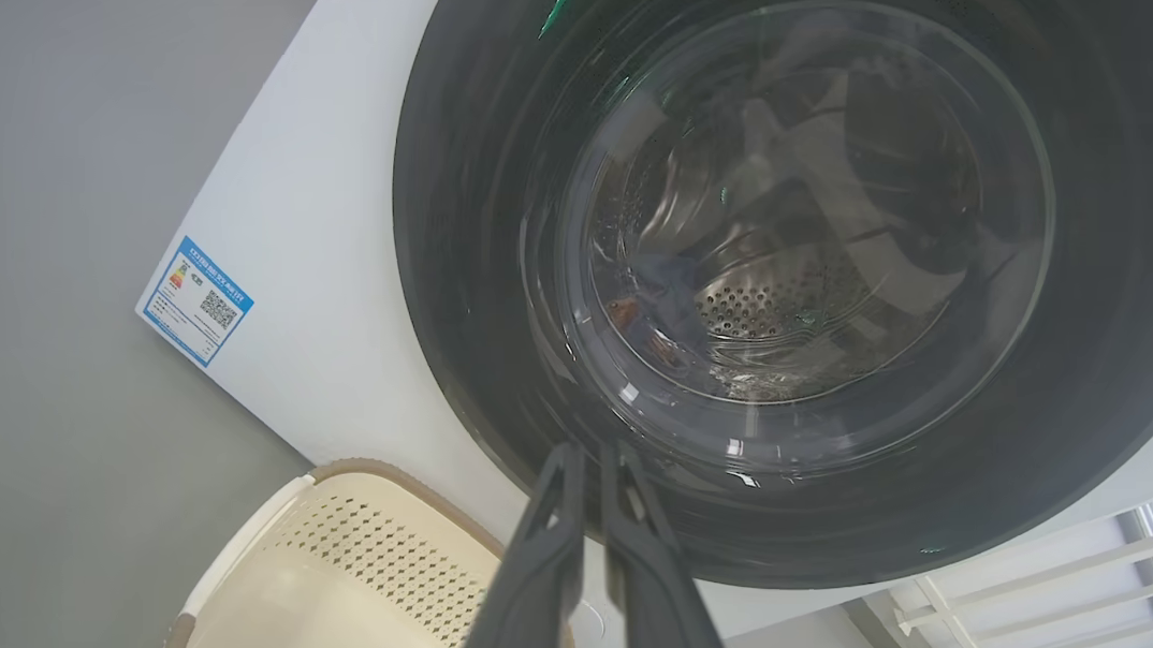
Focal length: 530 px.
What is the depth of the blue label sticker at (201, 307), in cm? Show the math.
Physical size: about 7.6 cm
Opposite edges: (163, 273), (230, 333)
Size in the image = sqrt((230 - 163)^2 + (333 - 273)^2) = 90 px
Distance = focal length * physical size / size in the image = 530 * 7.6 / 90 = 44.8 cm
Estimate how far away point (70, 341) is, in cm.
39.1
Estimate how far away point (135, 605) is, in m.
0.356
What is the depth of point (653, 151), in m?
0.339
